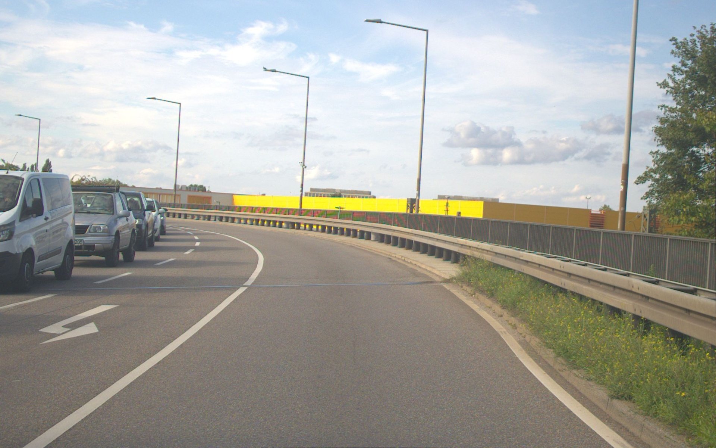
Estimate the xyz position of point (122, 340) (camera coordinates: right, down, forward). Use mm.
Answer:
(-2493, 1282, 13663)

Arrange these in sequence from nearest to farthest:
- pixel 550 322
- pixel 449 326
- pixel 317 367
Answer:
pixel 317 367, pixel 550 322, pixel 449 326

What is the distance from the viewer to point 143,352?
12.7m

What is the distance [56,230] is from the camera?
21221 mm

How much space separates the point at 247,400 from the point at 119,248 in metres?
17.8

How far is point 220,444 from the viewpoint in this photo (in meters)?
8.09

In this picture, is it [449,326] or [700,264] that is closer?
[449,326]

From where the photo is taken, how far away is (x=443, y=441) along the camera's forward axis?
323 inches

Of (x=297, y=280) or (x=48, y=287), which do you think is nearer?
(x=48, y=287)

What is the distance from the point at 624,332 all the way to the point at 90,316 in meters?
7.71

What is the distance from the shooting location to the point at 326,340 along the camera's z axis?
13991 mm

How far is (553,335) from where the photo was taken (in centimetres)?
1222

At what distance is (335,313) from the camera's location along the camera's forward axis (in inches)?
686

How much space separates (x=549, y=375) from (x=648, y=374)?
2.56 meters

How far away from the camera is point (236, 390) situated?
1032 cm

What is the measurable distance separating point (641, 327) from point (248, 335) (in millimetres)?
5111

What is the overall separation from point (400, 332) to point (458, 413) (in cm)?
551

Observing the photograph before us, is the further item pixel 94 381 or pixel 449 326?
pixel 449 326

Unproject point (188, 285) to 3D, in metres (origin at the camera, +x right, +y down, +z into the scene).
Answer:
(-2.93, 1.15, 22.31)

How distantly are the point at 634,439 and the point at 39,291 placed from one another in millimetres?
13790

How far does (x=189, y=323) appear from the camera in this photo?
621 inches

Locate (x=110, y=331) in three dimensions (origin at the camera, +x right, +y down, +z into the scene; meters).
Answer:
(-2.78, 1.26, 14.50)

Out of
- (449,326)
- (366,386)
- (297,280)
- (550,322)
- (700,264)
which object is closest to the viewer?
(366,386)
